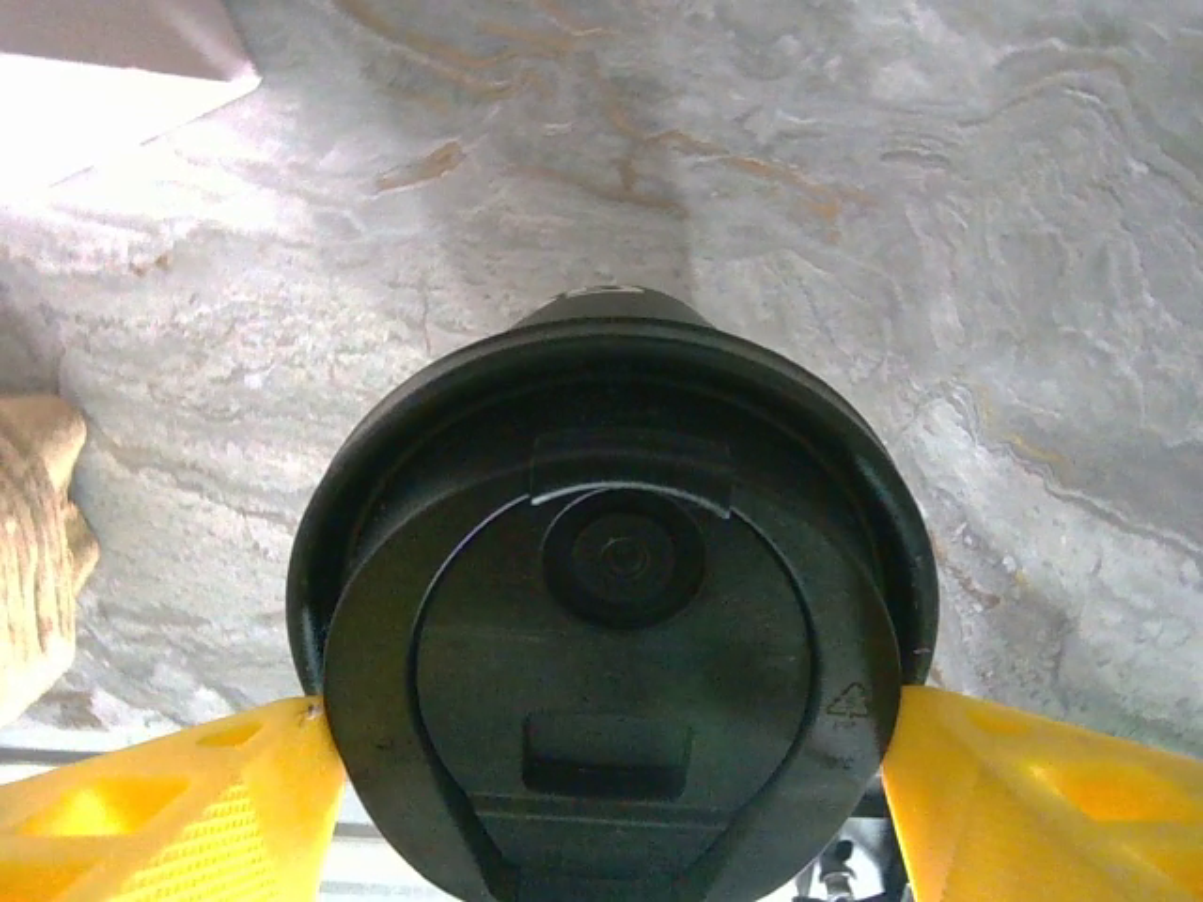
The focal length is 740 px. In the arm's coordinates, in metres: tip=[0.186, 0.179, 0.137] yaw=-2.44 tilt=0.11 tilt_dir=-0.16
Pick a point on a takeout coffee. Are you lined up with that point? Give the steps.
Takeout coffee: pixel (611, 564)
Going straight down, the gripper lands at: (612, 729)
Offset right in the image ~ 0.001 m
Offset up in the image ~ 0.026 m
Image right, in the arm's axes = (cos(yaw), sin(yaw)) = (cos(-2.44), sin(-2.44)) = (-0.764, -0.645)
Image up, in the arm's axes = (-sin(yaw), cos(yaw)) = (0.645, -0.764)
Move = offset right * image right + offset up * image up = 0.001 * (-0.764, -0.645) + 0.026 * (0.645, -0.764) = (0.016, -0.021) m
New position = tip + move = (0.186, 0.179) + (0.016, -0.021) = (0.202, 0.158) m
Distance to move = sqrt(0.016**2 + (-0.021)**2) = 0.026 m
Lined up (within 0.02 m)? 0.026 >= 0.02, so no
